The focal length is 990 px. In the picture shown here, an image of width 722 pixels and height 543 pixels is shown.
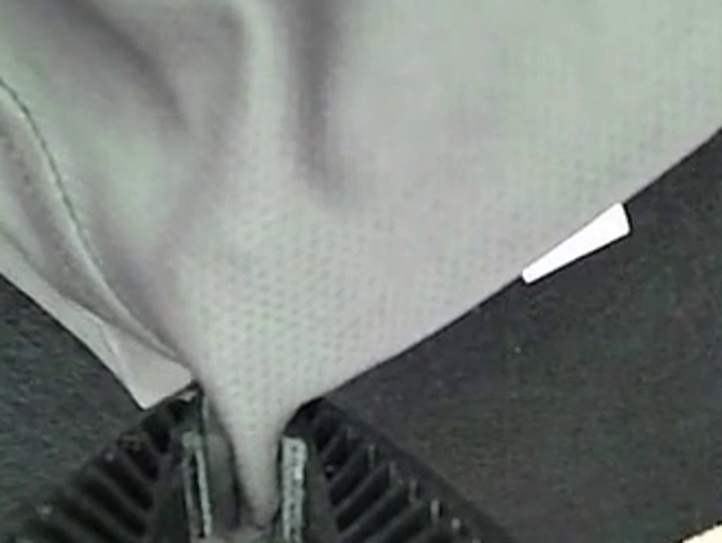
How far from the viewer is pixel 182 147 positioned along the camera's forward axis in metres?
0.146

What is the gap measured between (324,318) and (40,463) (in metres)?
0.073

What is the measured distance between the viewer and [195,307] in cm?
14.3

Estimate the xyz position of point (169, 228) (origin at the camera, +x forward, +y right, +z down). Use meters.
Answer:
(0.145, -0.028, -0.006)

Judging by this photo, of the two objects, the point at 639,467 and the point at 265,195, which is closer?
the point at 265,195

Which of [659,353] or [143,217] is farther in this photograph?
[659,353]

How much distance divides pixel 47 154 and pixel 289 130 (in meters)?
0.037

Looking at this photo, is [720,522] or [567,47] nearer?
[567,47]

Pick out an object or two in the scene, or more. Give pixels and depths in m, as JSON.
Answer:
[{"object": "grey shirt", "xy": [388, 53], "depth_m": 0.148}]

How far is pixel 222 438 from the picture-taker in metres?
0.139

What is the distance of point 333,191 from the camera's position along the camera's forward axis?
148 millimetres

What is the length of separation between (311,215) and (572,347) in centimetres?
7.8

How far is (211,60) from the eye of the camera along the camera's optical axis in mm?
145

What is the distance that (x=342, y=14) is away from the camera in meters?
0.147

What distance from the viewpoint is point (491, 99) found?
152mm

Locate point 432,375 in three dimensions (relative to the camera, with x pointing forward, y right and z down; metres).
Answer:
(0.201, 0.014, 0.021)

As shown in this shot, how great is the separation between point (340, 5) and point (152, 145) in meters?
0.035

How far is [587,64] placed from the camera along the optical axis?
0.154 m
